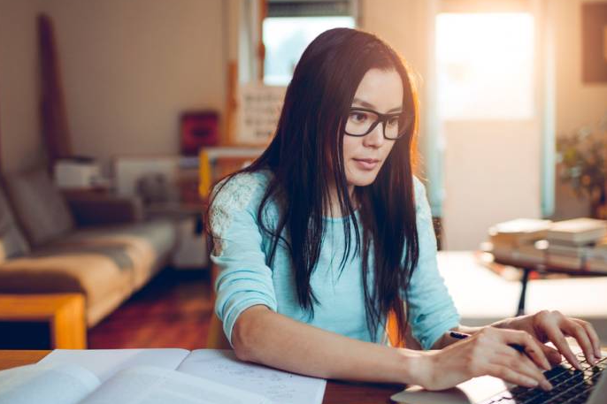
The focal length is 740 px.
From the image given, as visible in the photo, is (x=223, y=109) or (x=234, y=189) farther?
(x=223, y=109)

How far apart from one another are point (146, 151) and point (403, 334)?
15.3 ft

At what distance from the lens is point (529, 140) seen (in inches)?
133

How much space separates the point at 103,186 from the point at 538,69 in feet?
11.0

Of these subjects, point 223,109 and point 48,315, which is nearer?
point 48,315

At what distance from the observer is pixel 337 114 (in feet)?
4.06

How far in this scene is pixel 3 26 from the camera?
200 inches

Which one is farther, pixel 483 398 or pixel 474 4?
pixel 474 4

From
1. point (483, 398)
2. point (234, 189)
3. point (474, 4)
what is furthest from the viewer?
point (474, 4)

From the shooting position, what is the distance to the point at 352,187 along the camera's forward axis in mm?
1410

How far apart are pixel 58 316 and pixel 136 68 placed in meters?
3.19

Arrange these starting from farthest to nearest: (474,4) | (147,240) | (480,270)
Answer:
(474,4) > (147,240) > (480,270)

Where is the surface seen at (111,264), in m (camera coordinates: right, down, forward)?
(-0.99, 0.32, 3.82)

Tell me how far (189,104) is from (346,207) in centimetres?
458

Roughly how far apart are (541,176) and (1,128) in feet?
12.7

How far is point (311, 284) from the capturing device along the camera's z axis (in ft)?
4.40

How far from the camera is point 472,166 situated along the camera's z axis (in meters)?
3.36

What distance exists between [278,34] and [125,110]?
1343 mm

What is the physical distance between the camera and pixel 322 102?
1243 mm

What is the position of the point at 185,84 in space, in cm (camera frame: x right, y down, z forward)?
(-91, -91, 574)

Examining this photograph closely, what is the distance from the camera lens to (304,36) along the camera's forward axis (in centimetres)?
586

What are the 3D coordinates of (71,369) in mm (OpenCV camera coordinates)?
(-280, 202, 894)

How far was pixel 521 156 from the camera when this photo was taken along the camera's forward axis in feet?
11.1
